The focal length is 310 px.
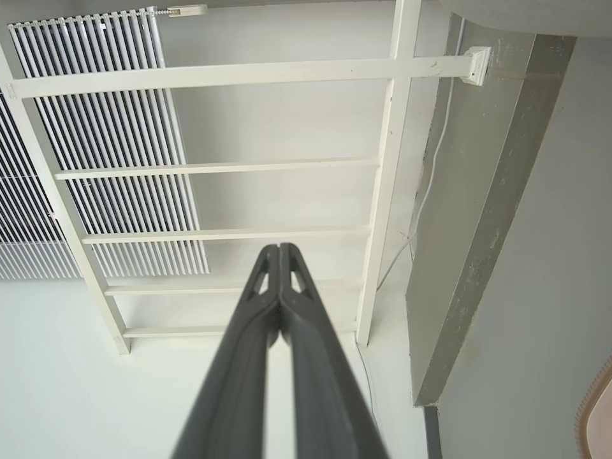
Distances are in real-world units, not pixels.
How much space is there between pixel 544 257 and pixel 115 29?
3.415ft

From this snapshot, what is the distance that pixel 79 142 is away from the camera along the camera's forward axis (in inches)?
29.91

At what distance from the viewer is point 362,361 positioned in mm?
1070

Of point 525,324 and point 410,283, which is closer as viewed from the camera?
point 525,324

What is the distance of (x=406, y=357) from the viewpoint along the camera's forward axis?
1.09 meters

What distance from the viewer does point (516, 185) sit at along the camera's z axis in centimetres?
65.3

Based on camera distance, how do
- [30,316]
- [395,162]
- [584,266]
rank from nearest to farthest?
[584,266]
[395,162]
[30,316]

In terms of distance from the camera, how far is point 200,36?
0.80m

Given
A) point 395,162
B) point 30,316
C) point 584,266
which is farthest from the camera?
point 30,316

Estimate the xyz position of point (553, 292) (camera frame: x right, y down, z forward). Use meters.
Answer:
(0.445, 0.114, 0.602)

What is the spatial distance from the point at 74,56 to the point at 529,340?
1197 mm

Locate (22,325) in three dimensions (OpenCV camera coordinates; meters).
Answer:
(-1.084, 0.371, 1.050)

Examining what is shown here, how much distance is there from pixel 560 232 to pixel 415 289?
0.51 meters

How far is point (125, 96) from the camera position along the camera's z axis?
2.338ft

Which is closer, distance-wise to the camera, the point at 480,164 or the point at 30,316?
the point at 480,164

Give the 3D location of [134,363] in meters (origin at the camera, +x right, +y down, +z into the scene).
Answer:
(-0.608, 0.479, 1.034)

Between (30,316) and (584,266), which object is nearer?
(584,266)

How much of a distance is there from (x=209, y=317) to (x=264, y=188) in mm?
495

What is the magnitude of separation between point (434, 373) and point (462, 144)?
666 mm

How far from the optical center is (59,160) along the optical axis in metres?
0.78

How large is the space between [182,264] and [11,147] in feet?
2.11

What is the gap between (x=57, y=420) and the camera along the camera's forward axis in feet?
3.13

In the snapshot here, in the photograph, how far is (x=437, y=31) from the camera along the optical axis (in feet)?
2.74
